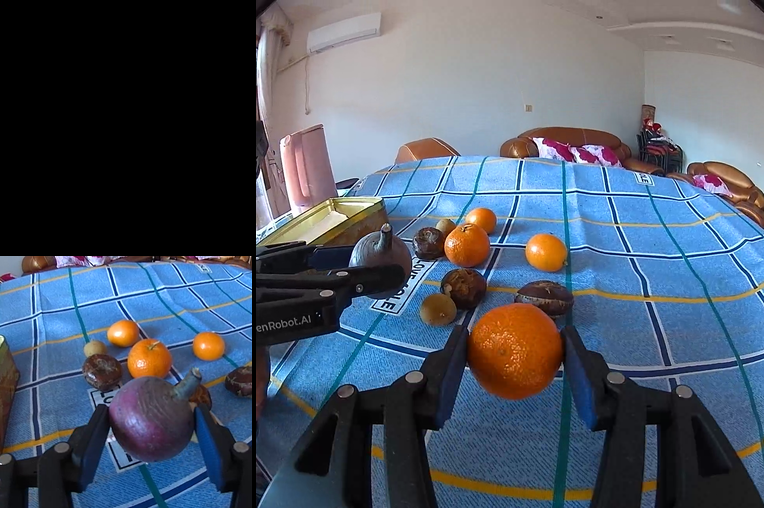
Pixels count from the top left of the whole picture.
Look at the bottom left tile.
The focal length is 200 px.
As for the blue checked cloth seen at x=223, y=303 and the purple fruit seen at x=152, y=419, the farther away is the blue checked cloth.
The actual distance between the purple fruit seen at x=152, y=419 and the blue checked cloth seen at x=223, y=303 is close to 35 centimeters.
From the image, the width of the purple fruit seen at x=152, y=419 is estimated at 5 centimeters.
